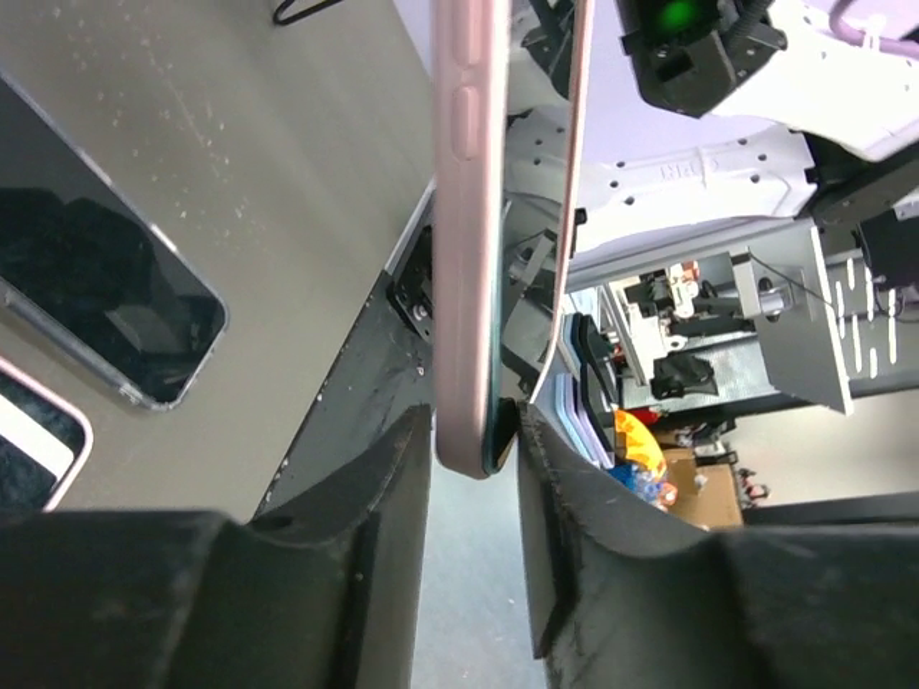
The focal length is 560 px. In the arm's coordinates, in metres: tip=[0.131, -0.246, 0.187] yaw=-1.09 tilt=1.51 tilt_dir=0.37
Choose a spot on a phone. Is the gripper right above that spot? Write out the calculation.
Phone: at (94, 276)
Where the gripper would land: (85, 508)
Offset right in the picture ≈ -0.038 m
Offset up in the picture ≈ 0.090 m
Picture right, in the arm's axes = (cos(yaw), sin(yaw)) = (cos(-1.09), sin(-1.09)) = (0.462, -0.887)
Picture up, in the arm's axes = (-sin(yaw), cos(yaw)) = (0.887, 0.462)
Move = offset right * picture right + offset up * picture up = -0.038 * (0.462, -0.887) + 0.090 * (0.887, 0.462) = (0.062, 0.075) m
Goal = tip + move = (0.131, -0.246) + (0.062, 0.075) = (0.193, -0.171) m
Distance to move = sqrt(0.062^2 + 0.075^2) = 0.097 m
Lined up (within 0.02 m)? 0.097 >= 0.02, so no
